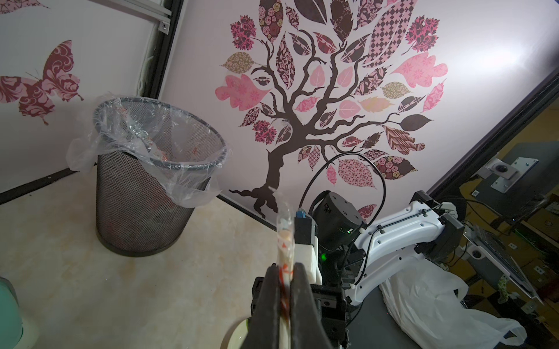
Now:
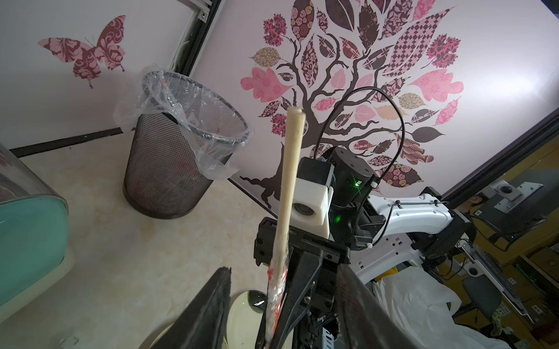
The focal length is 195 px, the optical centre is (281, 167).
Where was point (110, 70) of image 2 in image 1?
[66, 101]
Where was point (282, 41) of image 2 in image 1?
[253, 44]
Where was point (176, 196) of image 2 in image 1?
[155, 231]
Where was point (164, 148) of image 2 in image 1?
[129, 185]
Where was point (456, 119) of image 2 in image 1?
[443, 103]
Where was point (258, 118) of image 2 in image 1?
[239, 128]
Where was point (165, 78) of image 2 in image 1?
[123, 105]
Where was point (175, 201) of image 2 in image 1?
[155, 237]
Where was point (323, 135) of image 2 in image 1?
[309, 137]
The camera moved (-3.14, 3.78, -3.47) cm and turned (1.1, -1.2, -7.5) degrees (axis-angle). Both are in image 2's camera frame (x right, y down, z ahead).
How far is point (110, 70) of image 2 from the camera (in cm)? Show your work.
Same point in image 1: (66, 101)
Lens distortion: small, but non-square pixels can throw off triangulation
Depth ≈ 52.1 cm
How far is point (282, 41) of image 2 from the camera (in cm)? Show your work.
Same point in image 1: (253, 44)
Lens distortion: small, but non-square pixels can throw off triangulation
Depth ≈ 65.1 cm
